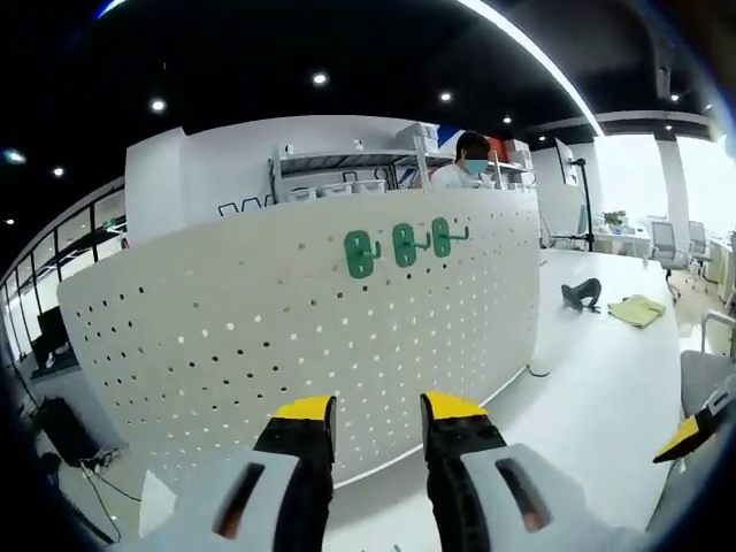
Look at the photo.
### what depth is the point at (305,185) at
8.0ft

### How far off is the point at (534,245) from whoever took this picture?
1.2ft

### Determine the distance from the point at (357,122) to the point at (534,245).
9.9ft

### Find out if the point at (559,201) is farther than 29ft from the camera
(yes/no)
no

